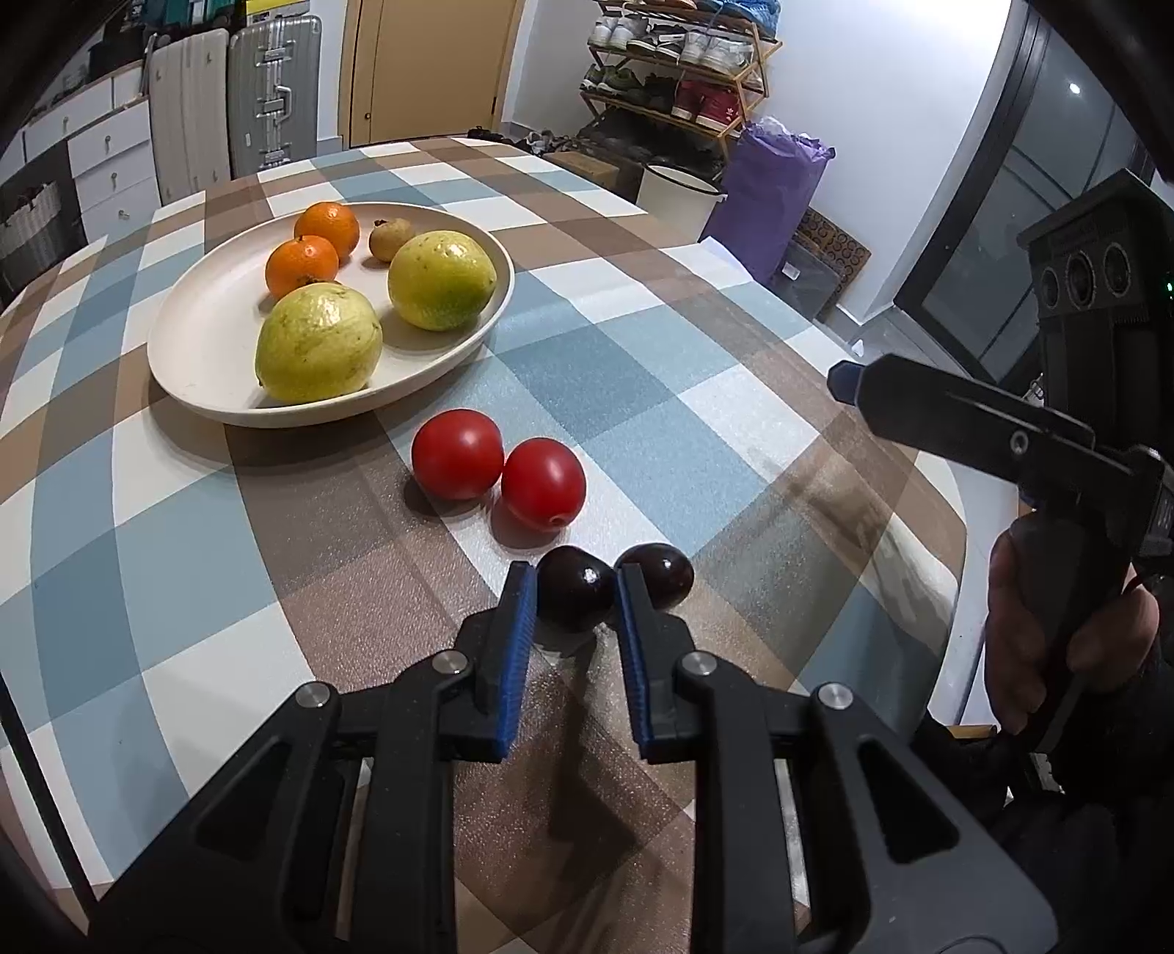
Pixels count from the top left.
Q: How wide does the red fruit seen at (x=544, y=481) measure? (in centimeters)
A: 2.9 centimeters
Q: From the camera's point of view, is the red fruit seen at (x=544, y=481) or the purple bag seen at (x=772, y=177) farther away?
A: The purple bag
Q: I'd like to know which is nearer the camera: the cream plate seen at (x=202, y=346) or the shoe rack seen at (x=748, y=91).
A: The cream plate
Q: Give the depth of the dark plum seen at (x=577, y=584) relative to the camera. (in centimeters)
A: 12.6 centimeters
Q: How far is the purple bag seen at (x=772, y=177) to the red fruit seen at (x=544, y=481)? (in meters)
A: 1.331 meters
